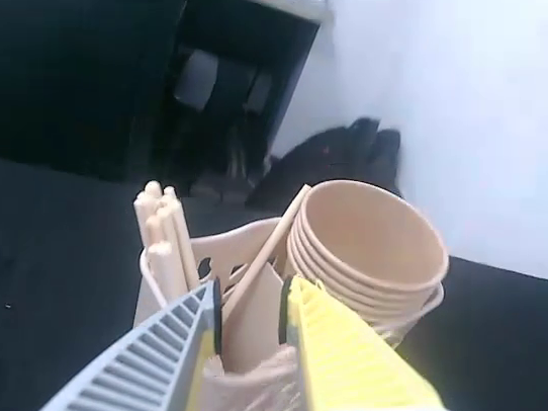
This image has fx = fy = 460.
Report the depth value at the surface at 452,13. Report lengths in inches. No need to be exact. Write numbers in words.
thirty-nine inches
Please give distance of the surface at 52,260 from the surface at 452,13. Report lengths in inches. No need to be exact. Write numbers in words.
thirty-eight inches
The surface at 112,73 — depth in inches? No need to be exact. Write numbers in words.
twenty-seven inches
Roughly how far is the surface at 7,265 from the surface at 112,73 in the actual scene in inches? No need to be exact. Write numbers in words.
seventeen inches
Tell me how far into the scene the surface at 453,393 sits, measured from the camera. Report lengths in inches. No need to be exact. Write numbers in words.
sixteen inches
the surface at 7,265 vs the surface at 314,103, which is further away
the surface at 314,103
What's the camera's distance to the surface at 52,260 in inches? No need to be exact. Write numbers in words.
fourteen inches
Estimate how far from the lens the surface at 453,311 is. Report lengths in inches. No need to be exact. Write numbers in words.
nineteen inches
